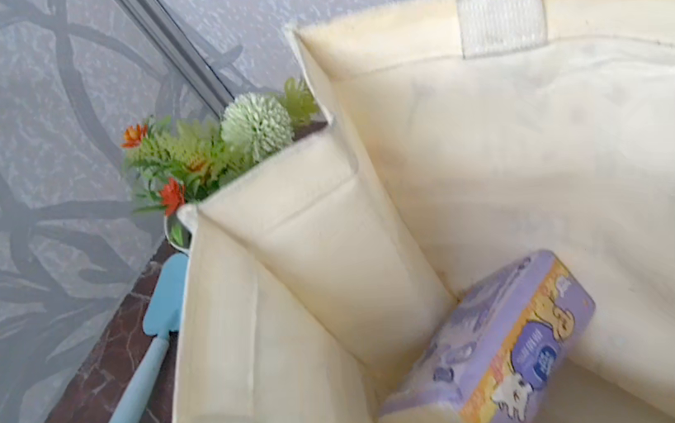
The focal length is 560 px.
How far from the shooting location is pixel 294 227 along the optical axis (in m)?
0.26

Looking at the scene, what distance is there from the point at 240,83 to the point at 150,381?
16.59 inches

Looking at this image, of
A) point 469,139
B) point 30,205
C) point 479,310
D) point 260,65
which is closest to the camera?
point 469,139

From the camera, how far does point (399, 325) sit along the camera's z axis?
377mm

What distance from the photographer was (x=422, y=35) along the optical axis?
0.844 feet

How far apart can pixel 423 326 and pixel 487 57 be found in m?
0.20

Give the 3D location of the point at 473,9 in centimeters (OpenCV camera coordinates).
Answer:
(6.1, -8.3, 24.2)

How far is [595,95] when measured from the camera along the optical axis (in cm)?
25.5

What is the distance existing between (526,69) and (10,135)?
0.64 m

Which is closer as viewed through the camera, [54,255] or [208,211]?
[208,211]

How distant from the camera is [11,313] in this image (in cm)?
72.3

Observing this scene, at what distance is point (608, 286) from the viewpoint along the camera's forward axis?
0.35 m

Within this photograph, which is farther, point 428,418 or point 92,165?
point 92,165

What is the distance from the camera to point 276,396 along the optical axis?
23.8 cm

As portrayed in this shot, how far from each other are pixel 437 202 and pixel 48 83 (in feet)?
1.84

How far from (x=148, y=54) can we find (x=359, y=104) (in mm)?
598

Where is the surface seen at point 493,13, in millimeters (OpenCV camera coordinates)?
(70, -81, 240)

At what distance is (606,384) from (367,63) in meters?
0.28

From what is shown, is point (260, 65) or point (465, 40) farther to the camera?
point (260, 65)

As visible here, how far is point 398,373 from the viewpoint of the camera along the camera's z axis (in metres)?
0.41

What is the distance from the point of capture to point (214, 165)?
517 millimetres

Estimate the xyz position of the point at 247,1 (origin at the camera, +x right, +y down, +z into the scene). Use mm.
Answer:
(-101, -235, 698)

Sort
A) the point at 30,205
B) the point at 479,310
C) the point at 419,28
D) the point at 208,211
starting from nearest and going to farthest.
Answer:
the point at 208,211, the point at 419,28, the point at 479,310, the point at 30,205
